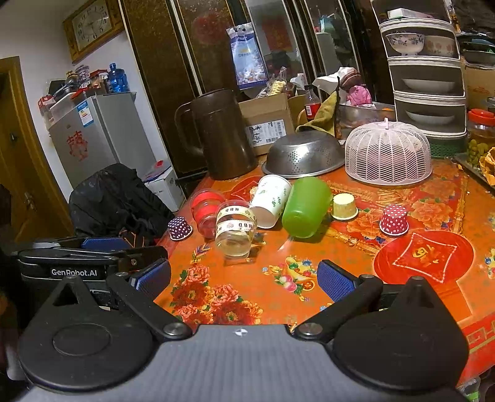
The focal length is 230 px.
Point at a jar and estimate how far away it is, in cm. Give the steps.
Position in the image: (236, 221)
Endpoints: (234, 256), (238, 200)
Apparent span = sqrt((238 - 234)^2 + (256 - 200)^2) = 56 px
True span: about 9.0 cm
Distance = focal length * true span / apparent span = 230 * 9.0 / 56 = 37.0 cm
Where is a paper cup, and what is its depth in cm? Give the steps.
Position in the image: (269, 203)
Endpoints: (259, 227), (279, 175)
Apparent span = sqrt((279 - 259)^2 + (227 - 175)^2) = 56 px
True span: about 10.0 cm
Distance = focal length * true span / apparent span = 230 * 10.0 / 56 = 41.1 cm
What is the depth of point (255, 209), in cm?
38.2
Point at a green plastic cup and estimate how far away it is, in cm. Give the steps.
Position in the image: (310, 197)
Endpoints: (287, 201), (325, 214)
Apparent span = sqrt((325 - 287)^2 + (214 - 201)^2) = 40 px
True span: about 6.2 cm
Distance = focal length * true span / apparent span = 230 * 6.2 / 40 = 35.6 cm
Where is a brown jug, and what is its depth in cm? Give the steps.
Position in the image: (225, 148)
Endpoints: (184, 147), (245, 127)
Apparent span = sqrt((245 - 184)^2 + (147 - 127)^2) = 64 px
True span: about 19.2 cm
Distance = focal length * true span / apparent span = 230 * 19.2 / 64 = 69.0 cm
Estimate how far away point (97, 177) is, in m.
1.054
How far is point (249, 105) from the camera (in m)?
0.714
